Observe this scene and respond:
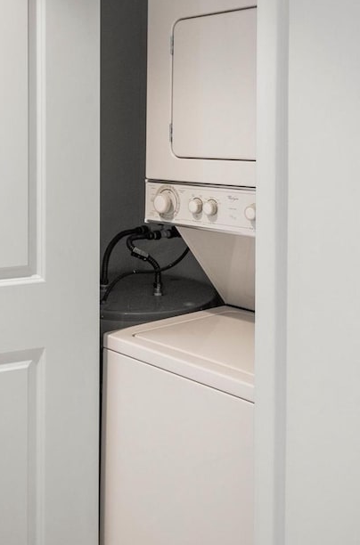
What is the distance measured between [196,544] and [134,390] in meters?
0.44

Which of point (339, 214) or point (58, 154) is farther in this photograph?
point (58, 154)

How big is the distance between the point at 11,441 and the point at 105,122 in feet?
4.43

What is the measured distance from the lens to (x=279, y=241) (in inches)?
62.7

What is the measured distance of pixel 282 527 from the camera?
1.64 m

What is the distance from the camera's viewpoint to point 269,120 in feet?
5.17

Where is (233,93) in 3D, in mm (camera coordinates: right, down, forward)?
(136, -455, 1938)

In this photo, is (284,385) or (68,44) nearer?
(284,385)

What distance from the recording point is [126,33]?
294 centimetres

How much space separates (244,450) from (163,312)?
2.22 ft

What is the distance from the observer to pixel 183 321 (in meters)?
2.38

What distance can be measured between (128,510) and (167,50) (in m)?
1.31

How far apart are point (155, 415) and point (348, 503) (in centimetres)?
71

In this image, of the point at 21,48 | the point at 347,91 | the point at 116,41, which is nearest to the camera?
the point at 347,91

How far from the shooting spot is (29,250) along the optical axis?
2.06 meters

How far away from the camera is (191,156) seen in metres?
2.08

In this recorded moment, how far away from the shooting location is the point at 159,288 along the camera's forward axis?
2.63m

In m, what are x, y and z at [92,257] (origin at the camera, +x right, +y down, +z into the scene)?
(-0.25, -0.04, 2.17)

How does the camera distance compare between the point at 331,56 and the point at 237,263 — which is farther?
the point at 237,263

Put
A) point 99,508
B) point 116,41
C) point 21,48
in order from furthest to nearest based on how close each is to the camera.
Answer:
point 116,41 → point 99,508 → point 21,48

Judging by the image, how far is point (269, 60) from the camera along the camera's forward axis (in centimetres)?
156

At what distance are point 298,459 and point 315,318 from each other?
300mm

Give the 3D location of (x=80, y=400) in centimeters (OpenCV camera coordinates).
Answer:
(-29, 37, 220)
